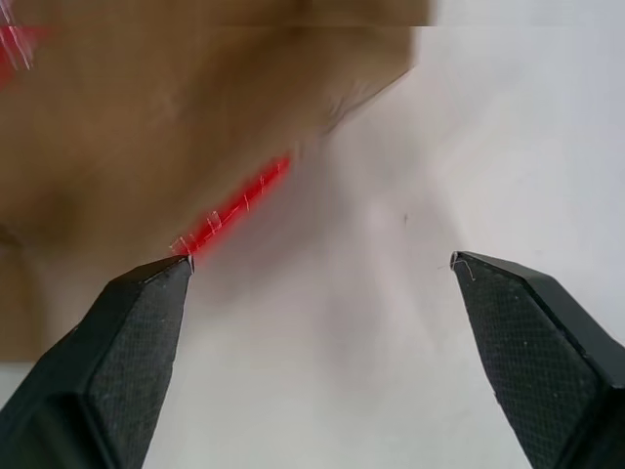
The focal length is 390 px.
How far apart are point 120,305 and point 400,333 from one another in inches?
3.37

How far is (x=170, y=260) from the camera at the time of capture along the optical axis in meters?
0.093

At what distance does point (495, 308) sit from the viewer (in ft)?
0.269

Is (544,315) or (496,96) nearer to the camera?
(544,315)

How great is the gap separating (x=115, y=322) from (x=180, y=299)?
2.9cm

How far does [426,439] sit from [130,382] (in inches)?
3.22

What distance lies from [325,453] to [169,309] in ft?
0.227

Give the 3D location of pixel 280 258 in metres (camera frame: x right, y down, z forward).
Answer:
(-0.009, 0.008, 0.136)

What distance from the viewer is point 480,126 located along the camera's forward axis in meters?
0.132

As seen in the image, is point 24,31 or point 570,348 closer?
point 570,348

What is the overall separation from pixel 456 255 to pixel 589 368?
47 mm

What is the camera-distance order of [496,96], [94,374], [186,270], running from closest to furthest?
1. [94,374]
2. [186,270]
3. [496,96]

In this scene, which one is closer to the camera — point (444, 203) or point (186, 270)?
point (186, 270)

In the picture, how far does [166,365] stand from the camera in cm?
8.4

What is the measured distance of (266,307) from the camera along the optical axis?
0.434ft

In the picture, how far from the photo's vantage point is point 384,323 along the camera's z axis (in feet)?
0.412

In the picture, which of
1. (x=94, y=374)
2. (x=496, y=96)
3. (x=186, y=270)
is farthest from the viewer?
(x=496, y=96)

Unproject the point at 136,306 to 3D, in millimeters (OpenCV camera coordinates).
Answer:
(-31, 13, 70)

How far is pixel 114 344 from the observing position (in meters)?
0.062

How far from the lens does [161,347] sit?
0.081 metres

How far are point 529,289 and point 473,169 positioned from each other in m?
0.069

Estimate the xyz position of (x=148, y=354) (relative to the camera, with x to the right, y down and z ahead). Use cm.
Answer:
(-3.0, 2.3, 7.4)

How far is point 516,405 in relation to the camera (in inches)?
2.91
